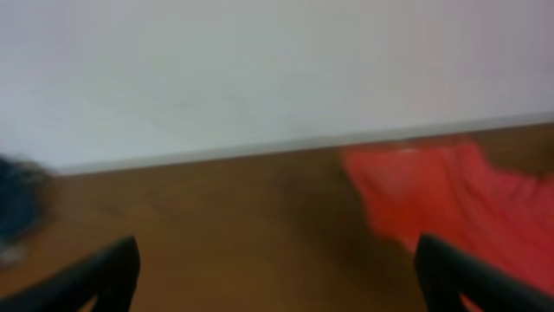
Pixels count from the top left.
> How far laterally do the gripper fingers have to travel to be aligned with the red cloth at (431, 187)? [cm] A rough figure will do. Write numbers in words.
Twenty-five centimetres right
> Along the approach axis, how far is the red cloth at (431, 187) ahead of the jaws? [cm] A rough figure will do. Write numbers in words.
Thirty-two centimetres
